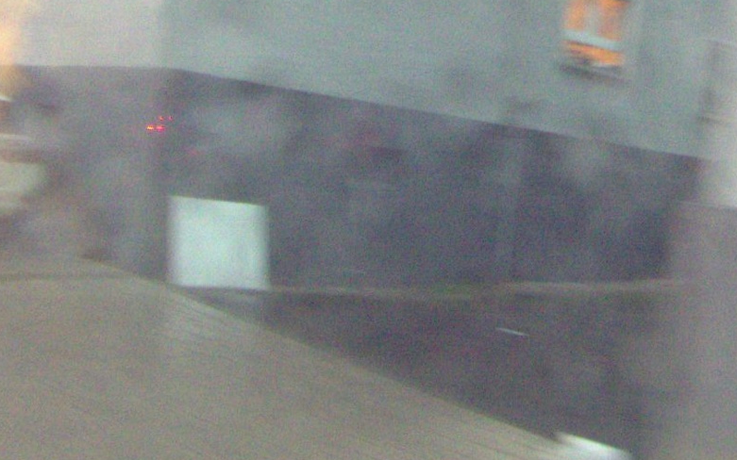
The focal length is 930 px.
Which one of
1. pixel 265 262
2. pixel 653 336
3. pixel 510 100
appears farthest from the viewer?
pixel 510 100

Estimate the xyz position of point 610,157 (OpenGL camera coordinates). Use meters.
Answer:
(3.36, 0.95, -12.58)

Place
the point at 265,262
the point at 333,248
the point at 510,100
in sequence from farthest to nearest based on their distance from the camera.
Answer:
the point at 510,100 > the point at 333,248 > the point at 265,262

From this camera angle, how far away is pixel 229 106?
903 centimetres

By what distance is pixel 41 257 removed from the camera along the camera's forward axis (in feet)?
29.7

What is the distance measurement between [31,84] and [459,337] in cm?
566

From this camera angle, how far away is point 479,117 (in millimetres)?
11190

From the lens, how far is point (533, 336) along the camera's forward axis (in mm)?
8115

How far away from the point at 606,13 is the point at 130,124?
7062mm

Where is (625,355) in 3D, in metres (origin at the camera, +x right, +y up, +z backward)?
(2.16, -1.02, -7.68)

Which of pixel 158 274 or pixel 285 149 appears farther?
pixel 285 149

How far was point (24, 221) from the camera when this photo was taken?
898 cm

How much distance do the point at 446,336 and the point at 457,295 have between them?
51 centimetres

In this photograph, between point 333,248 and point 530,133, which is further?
point 530,133

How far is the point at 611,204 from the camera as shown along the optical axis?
12.7 meters

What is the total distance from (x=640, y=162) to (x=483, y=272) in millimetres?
3361

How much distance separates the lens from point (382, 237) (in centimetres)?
1031

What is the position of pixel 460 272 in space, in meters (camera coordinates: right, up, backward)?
(1.11, -0.49, -11.05)

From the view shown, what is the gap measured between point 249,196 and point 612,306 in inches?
174

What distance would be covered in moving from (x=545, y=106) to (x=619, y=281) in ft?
9.02

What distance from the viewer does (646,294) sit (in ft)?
40.5

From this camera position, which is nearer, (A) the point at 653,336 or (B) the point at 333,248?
(A) the point at 653,336

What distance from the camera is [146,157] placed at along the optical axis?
28.7 ft
